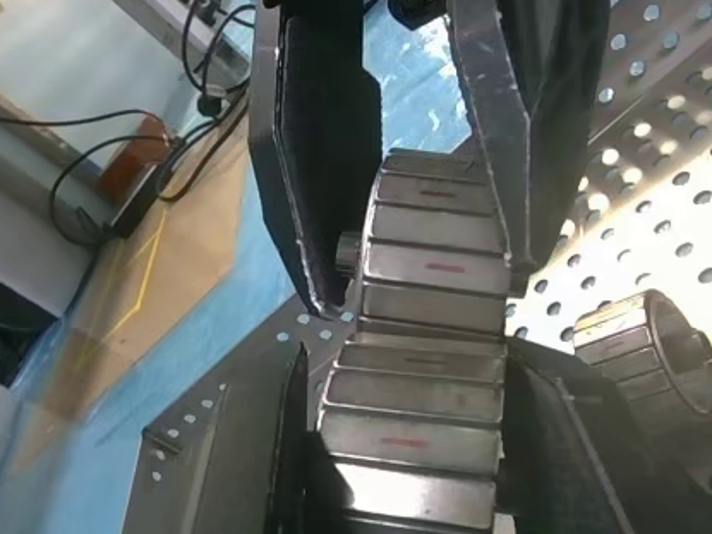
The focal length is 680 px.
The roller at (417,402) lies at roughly 3.2in from the camera.
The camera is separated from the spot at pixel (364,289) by 3.7in.
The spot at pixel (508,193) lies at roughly 3.9in from the camera.
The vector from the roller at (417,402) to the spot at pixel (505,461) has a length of 0.7in.
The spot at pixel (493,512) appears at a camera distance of 2.9in.
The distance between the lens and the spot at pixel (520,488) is 3.3in.
